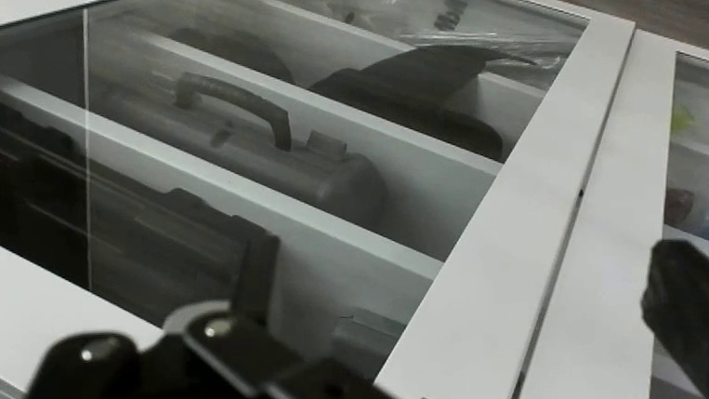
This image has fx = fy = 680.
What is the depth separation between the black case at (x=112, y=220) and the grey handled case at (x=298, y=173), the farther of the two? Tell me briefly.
The gap is 0.125 m.
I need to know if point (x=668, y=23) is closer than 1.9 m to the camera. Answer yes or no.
Yes.
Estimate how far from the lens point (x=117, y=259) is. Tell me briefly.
Somewhere near 0.571 m.
